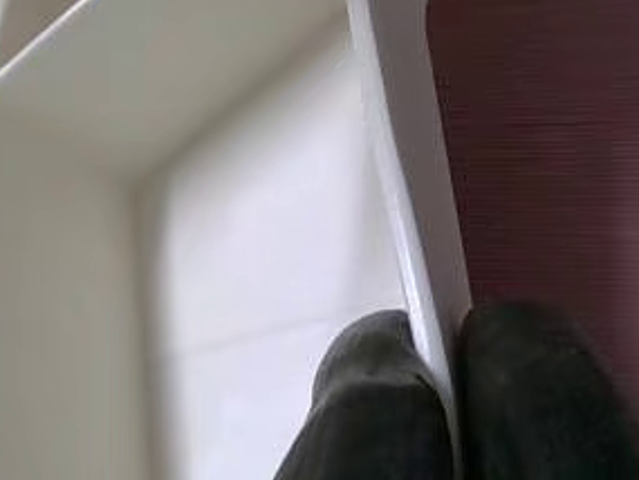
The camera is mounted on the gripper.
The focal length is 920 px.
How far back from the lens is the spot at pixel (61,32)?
141mm
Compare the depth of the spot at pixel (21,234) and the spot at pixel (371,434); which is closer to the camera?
the spot at pixel (371,434)
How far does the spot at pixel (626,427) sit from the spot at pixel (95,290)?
110mm
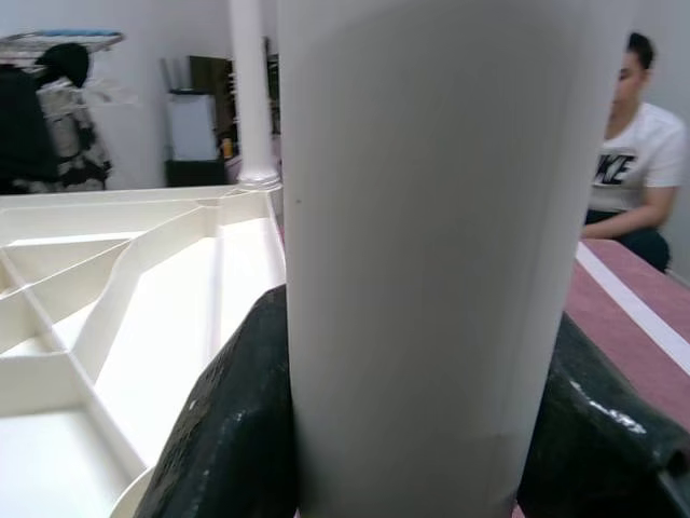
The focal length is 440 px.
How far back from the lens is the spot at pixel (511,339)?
52mm
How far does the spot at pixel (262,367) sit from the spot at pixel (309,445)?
13mm
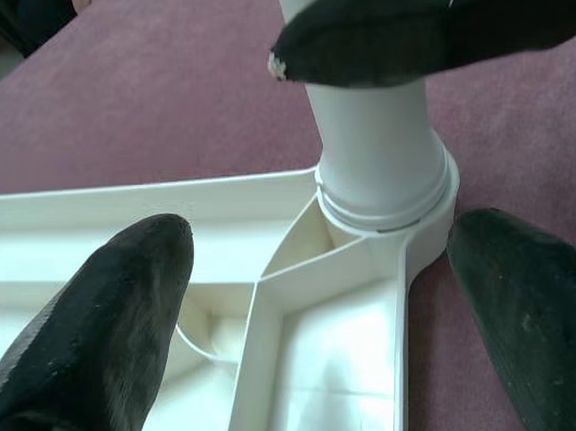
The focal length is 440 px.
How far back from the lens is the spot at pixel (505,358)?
78mm
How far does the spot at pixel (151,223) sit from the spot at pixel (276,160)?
197mm
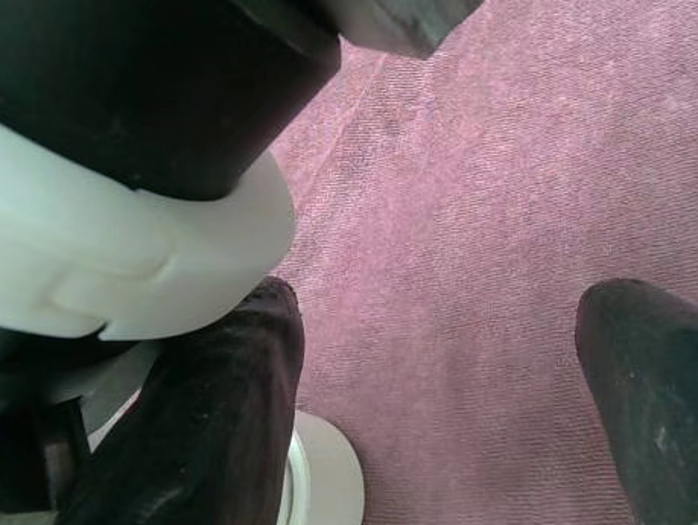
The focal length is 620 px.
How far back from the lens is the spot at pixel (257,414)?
66mm
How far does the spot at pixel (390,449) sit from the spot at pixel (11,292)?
152mm
